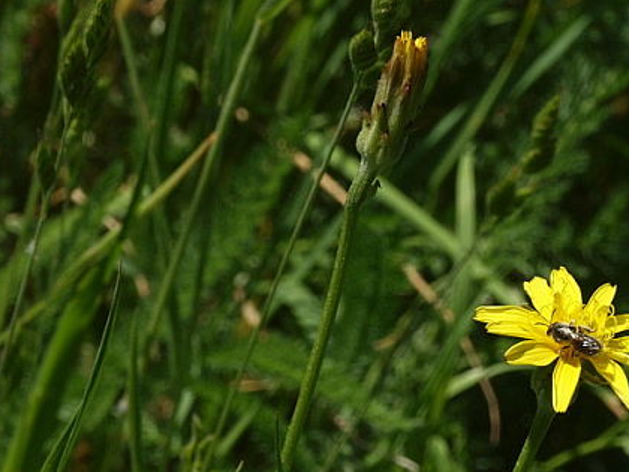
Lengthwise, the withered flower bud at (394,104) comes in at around 2 cm.
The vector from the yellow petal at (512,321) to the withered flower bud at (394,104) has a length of 3 cm.
